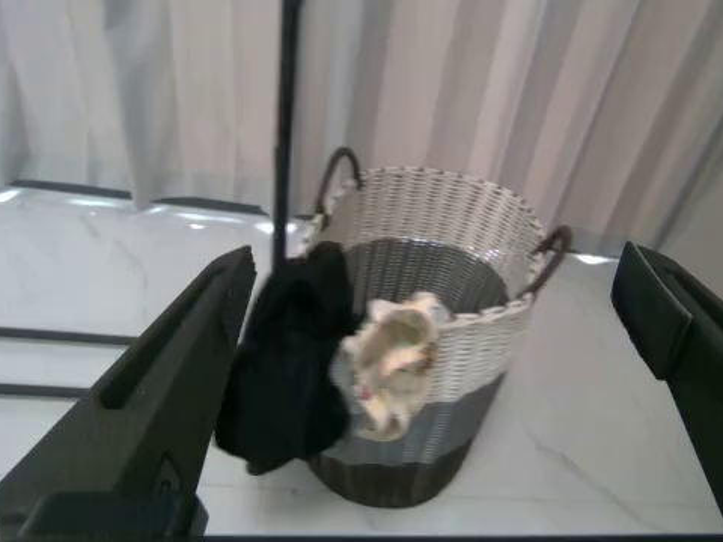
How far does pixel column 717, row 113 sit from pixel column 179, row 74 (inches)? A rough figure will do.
60

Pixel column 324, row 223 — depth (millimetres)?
661

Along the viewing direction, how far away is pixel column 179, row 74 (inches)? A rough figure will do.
53

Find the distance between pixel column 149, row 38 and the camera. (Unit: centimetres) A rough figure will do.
129

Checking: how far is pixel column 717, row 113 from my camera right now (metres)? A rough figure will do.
1.32

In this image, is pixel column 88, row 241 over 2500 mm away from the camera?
No

